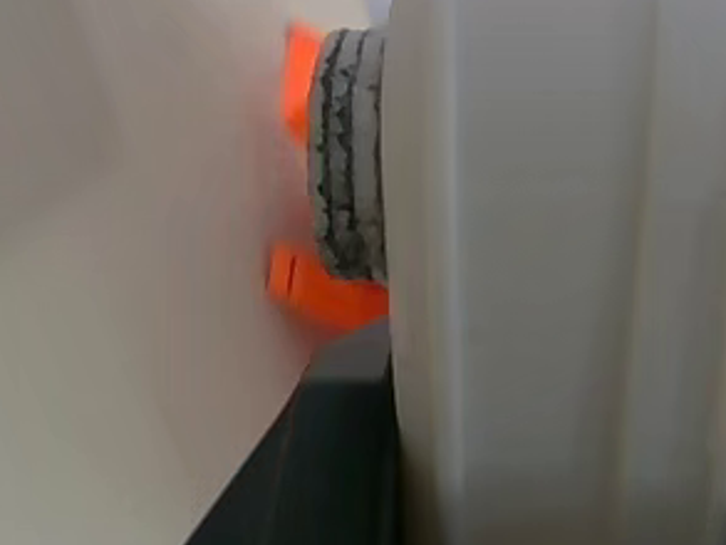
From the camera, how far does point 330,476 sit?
0.209 ft

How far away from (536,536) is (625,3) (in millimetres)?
35

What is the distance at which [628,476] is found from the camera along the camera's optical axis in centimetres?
6.2

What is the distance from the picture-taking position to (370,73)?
0.258ft

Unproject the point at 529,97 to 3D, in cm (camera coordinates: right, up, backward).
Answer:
(1.0, 1.1, -6.0)

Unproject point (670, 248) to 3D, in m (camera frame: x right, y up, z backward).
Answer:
(0.019, 0.001, -0.059)

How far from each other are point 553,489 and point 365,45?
3.9 centimetres

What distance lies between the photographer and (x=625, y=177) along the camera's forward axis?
0.06 metres

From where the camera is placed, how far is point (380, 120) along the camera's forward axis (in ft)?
0.24

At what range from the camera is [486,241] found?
6.0 cm

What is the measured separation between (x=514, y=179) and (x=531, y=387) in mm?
13

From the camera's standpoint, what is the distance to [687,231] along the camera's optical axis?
0.06 metres

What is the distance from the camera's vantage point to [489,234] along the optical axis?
0.06 m

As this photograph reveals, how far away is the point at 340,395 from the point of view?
0.236 ft

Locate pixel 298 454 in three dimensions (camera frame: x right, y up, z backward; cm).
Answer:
(-0.4, -1.2, -6.6)

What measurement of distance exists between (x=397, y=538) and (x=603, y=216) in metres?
0.03

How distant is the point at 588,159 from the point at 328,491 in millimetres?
27
